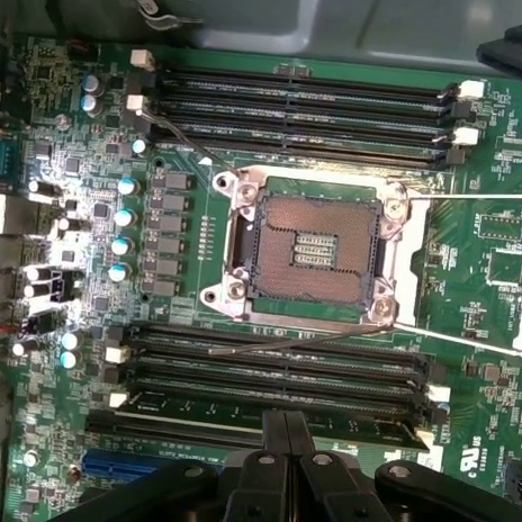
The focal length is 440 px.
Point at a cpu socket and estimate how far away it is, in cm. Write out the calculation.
Position in the image: (309, 245)
Edges: (254, 243), (374, 255)
Size in the image = √((374 − 254)² + (255 − 243)²) = 121 px
Actual size ≈ 5.8 cm
Distance from the camera = focal length × actual size / size in the image = 440 × 5.8 / 121 = 21.1 cm
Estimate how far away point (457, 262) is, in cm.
21.2
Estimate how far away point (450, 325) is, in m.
0.213
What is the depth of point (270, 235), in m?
0.214
